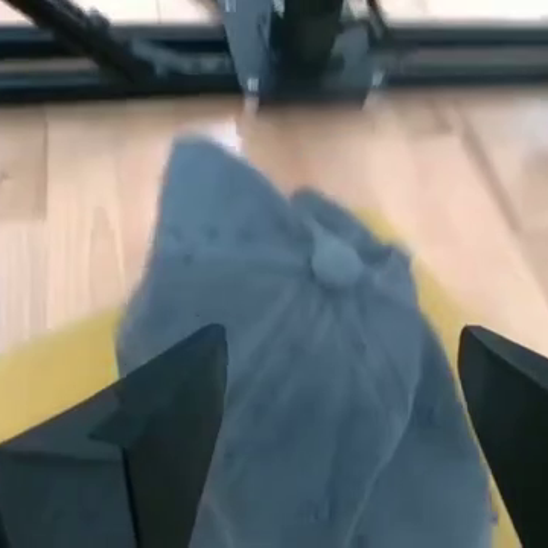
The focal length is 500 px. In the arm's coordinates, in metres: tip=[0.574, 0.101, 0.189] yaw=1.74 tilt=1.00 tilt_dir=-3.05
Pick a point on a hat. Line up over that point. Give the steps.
Hat: pixel (312, 350)
Going straight down, the gripper lands at: (315, 424)
Offset right in the picture ≈ -0.002 m
Offset up in the picture ≈ 0.020 m
Picture right, in the arm's axes = (cos(yaw), sin(yaw)) = (cos(1.74), sin(1.74)) = (-0.168, 0.986)
Picture up, in the arm's axes = (-sin(yaw), cos(yaw)) = (-0.986, -0.168)
Move = offset right · picture right + offset up · picture up = -0.002 · (-0.168, 0.986) + 0.020 · (-0.986, -0.168) = (-0.019, -0.005) m
Goal = tip + move = (0.574, 0.101) + (-0.019, -0.005) = (0.555, 0.096) m
Length of the move = √((-0.019)² + (-0.005)²) = 0.01965 m
Already lined up (within 0.02 m)? 0.01965 < 0.02, so yes
